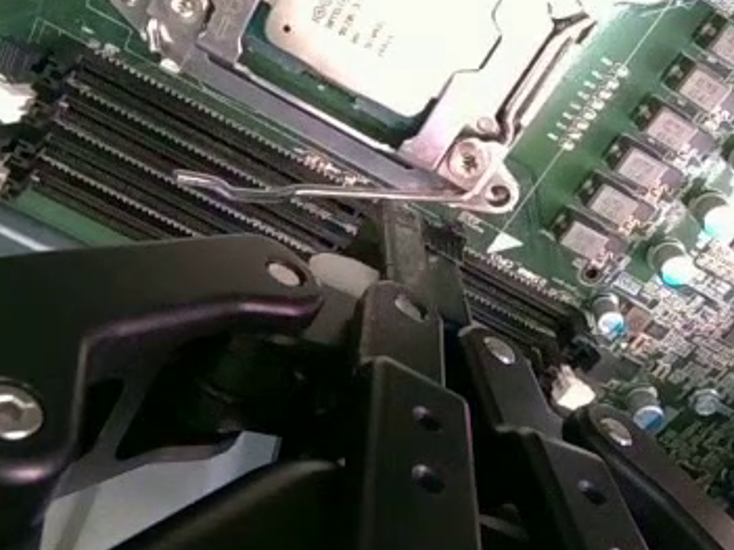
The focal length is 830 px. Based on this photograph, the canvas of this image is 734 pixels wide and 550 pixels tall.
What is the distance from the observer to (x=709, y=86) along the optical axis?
176 millimetres

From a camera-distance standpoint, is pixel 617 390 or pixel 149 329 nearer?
pixel 149 329

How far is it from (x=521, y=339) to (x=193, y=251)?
12.4 centimetres

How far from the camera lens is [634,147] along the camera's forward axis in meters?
0.18

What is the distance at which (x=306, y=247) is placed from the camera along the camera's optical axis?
202 millimetres

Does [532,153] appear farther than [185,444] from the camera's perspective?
Yes

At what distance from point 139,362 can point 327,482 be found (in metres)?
0.03

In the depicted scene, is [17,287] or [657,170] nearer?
[17,287]

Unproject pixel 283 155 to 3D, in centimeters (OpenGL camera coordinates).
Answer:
(-1.9, 2.8, -19.2)

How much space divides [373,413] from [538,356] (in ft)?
0.43

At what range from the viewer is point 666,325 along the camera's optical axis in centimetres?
21.3

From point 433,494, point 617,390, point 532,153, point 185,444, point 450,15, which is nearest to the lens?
point 433,494

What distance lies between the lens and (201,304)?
0.319 ft

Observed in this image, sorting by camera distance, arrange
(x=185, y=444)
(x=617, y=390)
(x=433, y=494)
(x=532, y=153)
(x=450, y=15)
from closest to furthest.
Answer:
(x=433, y=494) < (x=185, y=444) < (x=450, y=15) < (x=532, y=153) < (x=617, y=390)

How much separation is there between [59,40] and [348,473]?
0.14m

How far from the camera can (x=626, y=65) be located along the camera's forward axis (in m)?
0.18

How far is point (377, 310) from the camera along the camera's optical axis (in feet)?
0.38

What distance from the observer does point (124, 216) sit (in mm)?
199

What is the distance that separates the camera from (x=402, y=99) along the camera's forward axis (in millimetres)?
179

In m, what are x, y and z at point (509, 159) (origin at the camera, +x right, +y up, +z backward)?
(0.033, 0.026, -0.193)

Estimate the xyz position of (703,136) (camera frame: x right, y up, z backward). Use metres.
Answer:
(0.075, 0.031, -0.187)
